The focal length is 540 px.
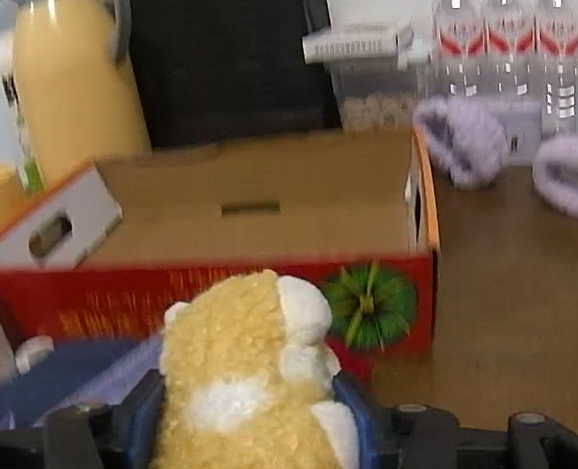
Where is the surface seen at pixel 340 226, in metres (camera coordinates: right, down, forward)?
(0.045, -0.007, 0.470)

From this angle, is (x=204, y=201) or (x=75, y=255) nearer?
(x=75, y=255)

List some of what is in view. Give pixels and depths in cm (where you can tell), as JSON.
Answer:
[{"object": "purple pouch", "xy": [113, 374]}, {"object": "plush toy", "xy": [251, 407], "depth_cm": 10.2}]

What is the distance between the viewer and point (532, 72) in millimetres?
582

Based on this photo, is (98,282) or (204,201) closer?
(98,282)

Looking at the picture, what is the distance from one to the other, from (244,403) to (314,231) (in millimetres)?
366

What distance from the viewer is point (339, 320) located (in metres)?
0.293

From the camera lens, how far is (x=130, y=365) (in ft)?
0.713

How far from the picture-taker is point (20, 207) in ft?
1.778

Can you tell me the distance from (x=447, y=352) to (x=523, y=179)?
284 mm

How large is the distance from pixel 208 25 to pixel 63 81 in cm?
18.7

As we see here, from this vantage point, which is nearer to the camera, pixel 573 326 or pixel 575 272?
pixel 573 326

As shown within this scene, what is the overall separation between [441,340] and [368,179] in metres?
0.211

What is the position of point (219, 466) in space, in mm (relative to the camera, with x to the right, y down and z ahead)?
(-12, 43, 94)

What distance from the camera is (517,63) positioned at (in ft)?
1.906

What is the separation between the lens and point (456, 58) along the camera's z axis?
598mm

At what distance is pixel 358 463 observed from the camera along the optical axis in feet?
0.313

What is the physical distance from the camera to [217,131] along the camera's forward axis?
66.2cm
